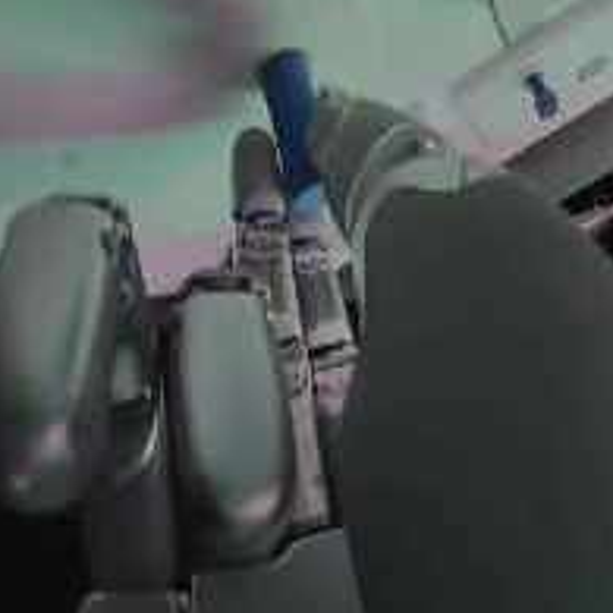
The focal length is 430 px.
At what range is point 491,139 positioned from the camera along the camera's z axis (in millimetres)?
261

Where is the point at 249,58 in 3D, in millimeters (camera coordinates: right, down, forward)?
(-20, -61, 125)

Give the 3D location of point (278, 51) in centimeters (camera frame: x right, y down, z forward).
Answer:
(-1.1, -6.4, 12.7)

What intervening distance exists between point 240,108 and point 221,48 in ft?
0.094

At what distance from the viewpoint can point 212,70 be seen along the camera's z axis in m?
0.124

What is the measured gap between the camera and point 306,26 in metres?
0.122

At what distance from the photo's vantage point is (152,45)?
0.350ft

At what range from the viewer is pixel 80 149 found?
131mm

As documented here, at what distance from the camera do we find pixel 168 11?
98 millimetres

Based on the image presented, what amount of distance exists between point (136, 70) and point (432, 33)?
0.349 ft

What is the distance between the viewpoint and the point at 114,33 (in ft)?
0.321

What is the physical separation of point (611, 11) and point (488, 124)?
0.094 m

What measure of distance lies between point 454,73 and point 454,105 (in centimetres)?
2.8

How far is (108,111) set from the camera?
0.398ft

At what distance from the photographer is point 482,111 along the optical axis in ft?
0.713

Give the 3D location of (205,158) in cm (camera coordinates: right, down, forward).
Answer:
(-4.2, -4.7, 16.7)
